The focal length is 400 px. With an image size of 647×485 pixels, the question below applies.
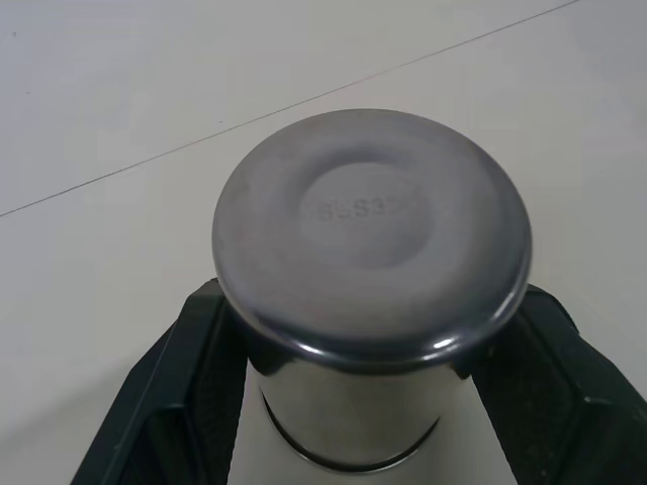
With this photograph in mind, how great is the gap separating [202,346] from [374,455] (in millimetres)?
48

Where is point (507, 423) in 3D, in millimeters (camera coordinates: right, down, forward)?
(34, 33, 73)

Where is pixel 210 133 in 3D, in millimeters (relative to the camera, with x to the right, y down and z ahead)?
(-52, -51, 185)

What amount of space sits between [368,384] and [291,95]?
17.1 cm

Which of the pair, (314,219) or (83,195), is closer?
(314,219)

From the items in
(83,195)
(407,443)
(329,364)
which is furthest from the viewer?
(83,195)

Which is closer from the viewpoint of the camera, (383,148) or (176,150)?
(383,148)

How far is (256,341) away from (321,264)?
16mm

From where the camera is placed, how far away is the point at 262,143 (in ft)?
0.239

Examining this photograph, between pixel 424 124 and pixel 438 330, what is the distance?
0.039m

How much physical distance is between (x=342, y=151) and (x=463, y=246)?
1.04 inches

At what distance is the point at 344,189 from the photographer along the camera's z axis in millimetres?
67

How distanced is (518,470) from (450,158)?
58mm

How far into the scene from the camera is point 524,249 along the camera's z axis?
0.062m

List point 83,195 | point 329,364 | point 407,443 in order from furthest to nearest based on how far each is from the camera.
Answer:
point 83,195
point 407,443
point 329,364

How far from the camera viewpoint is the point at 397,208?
6.5 cm

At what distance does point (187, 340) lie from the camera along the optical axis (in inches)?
2.61

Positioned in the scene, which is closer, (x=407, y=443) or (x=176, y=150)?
(x=407, y=443)

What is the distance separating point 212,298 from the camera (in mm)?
75

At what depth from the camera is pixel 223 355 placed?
0.229 feet

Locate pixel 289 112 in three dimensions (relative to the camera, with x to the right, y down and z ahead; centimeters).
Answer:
(-1.6, -6.3, 19.2)

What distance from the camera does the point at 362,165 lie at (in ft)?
0.227

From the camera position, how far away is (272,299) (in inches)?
2.29
